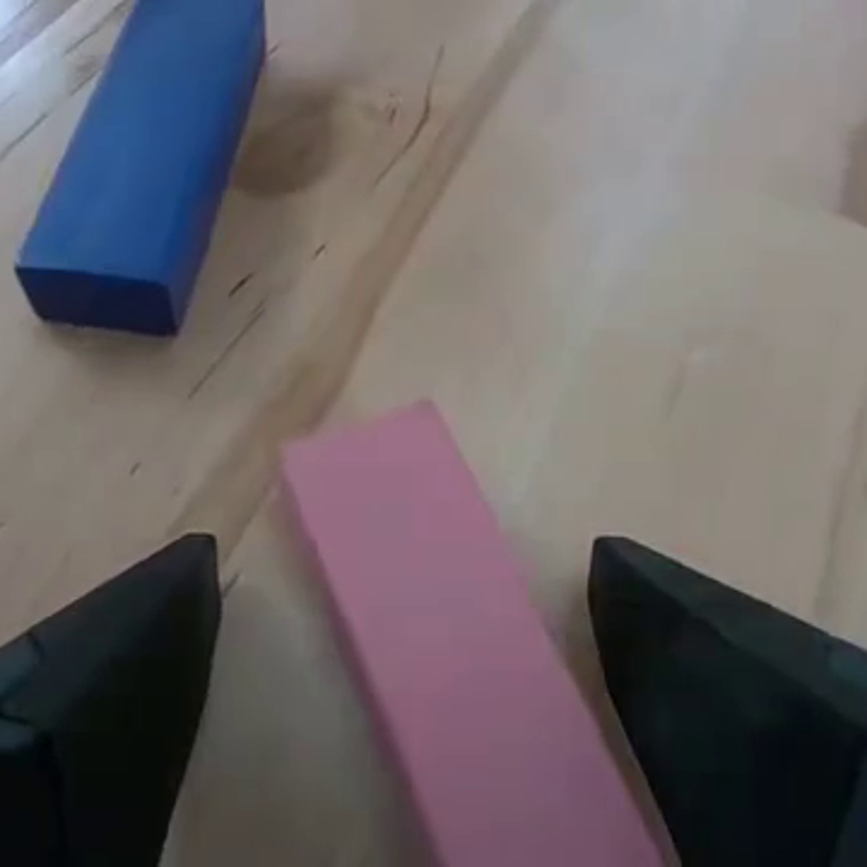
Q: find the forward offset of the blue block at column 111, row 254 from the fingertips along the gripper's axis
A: 0.6 inches.
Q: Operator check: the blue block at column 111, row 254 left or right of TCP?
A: Left.
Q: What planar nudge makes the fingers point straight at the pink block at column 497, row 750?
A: Right by 0.3 inches / down by 0.3 inches.
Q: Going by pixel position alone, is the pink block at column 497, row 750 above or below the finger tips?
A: Below.
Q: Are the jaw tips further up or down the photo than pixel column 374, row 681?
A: Up.
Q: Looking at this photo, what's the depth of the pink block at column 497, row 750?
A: 3.5 inches.
